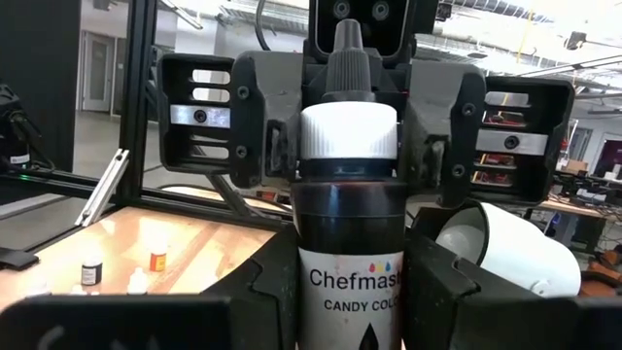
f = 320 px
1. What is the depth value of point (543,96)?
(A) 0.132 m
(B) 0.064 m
A
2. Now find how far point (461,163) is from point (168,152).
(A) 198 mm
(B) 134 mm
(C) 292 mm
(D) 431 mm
B
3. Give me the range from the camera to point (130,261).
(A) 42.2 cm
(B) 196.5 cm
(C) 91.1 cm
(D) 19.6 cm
A
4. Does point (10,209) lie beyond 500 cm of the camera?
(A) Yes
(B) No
B
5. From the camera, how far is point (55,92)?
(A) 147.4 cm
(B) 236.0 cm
B
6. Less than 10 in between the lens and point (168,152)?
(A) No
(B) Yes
B
